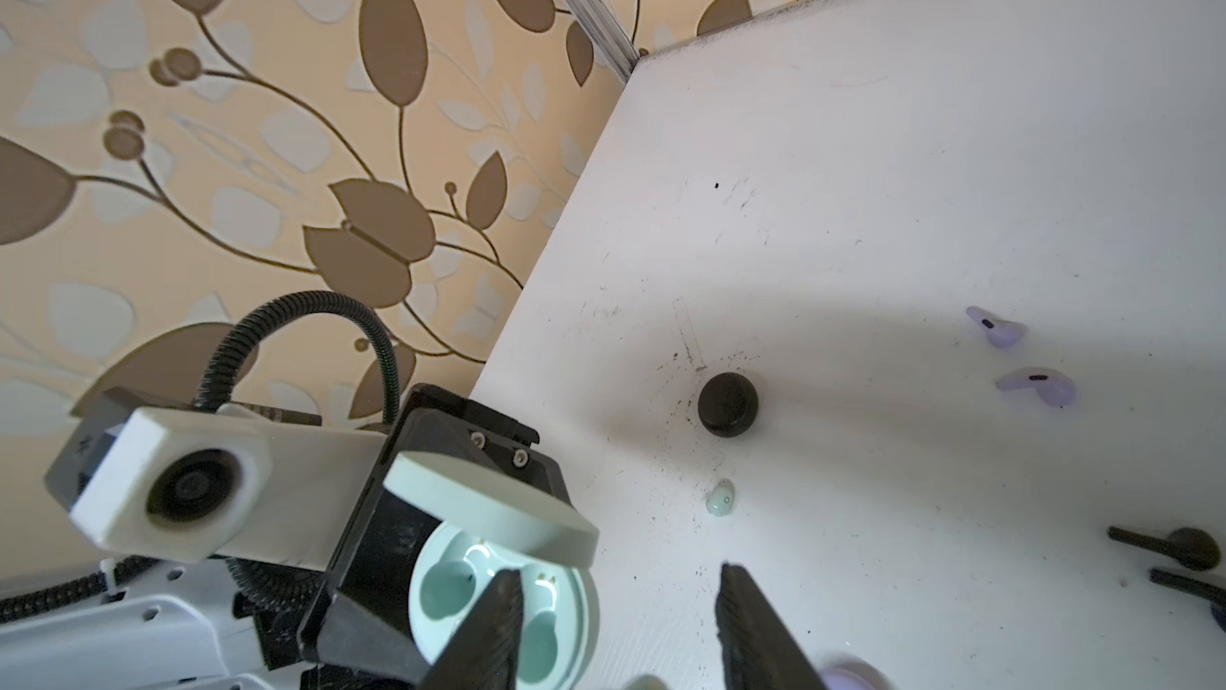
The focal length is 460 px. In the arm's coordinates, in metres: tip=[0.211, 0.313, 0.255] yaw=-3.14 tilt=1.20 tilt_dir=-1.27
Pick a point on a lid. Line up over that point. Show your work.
Lid: pixel (495, 506)
Going straight down, the gripper lands at: (885, 652)
Gap right in the image ≈ -0.019 m
Gap up in the image ≈ 0.015 m
Image right, in the arm's axes = (cos(yaw), sin(yaw)) = (cos(-3.14), sin(-3.14)) = (-1.000, -0.002)
Image up, in the arm's axes = (-sin(yaw), cos(yaw)) = (0.002, -1.000)
Move = gap right × image right + gap up × image up = -0.019 × (-1.000, -0.002) + 0.015 × (0.002, -1.000) = (0.019, -0.015) m
Target = tip + move = (0.211, 0.313) + (0.019, -0.015) = (0.230, 0.298) m
Length of the move = √(0.019² + (-0.015)²) = 0.024 m
Lined up to begin with (within 0.02 m)? 0.024 ≥ 0.02, so no
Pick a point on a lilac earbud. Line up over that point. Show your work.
Lilac earbud: pixel (1050, 384)
Going straight down, the gripper lands at: (885, 652)
Gap right in the image ≈ 0.122 m
Gap up in the image ≈ 0.109 m
Image right, in the arm's axes = (cos(yaw), sin(yaw)) = (cos(-3.14), sin(-3.14)) = (-1.000, -0.002)
Image up, in the arm's axes = (-sin(yaw), cos(yaw)) = (0.002, -1.000)
Move = gap right × image right + gap up × image up = 0.122 × (-1.000, -0.002) + 0.109 × (0.002, -1.000) = (-0.122, -0.109) m
Target = tip + move = (0.211, 0.313) + (-0.122, -0.109) = (0.089, 0.204) m
Length of the move = √((-0.122)² + (-0.109)²) = 0.164 m
Lined up to begin with (within 0.02 m)? 0.164 ≥ 0.02, so no
